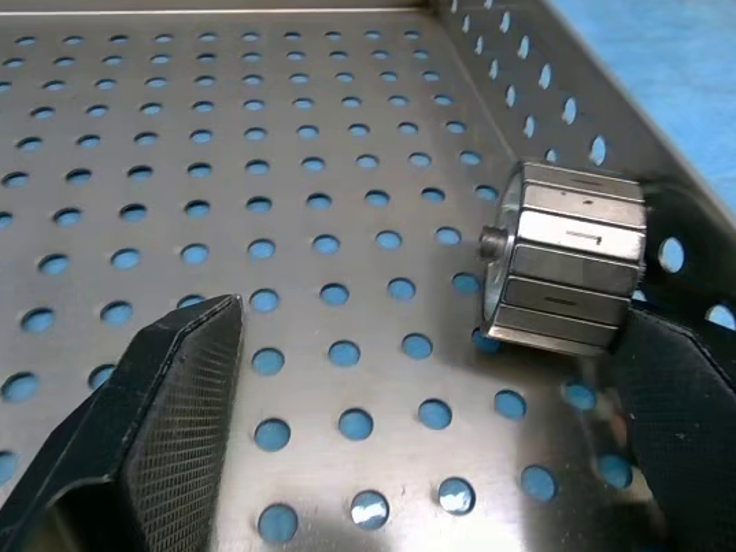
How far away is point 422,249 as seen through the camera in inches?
5.04

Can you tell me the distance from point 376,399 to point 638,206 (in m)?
0.059

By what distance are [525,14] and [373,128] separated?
0.164 ft

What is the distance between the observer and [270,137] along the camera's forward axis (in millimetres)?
150

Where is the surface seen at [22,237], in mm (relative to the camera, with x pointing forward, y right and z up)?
(122, -80, 9)

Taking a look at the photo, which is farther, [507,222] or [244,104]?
[244,104]

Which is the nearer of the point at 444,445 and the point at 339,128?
the point at 444,445

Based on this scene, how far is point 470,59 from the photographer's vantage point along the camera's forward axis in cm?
17.4

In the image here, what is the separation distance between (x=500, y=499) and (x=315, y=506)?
32mm

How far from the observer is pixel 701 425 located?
72mm

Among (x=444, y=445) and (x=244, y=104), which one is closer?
(x=444, y=445)

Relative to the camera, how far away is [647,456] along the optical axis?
0.270ft

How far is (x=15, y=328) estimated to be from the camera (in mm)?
108

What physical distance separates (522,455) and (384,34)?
151mm

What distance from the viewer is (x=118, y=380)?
68mm

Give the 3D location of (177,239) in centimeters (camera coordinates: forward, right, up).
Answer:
(12.5, -4.4, 0.9)

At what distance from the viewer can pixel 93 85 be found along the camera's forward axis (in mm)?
160

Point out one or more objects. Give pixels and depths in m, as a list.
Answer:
- single faceted metal roller (563, 263): 0.094 m
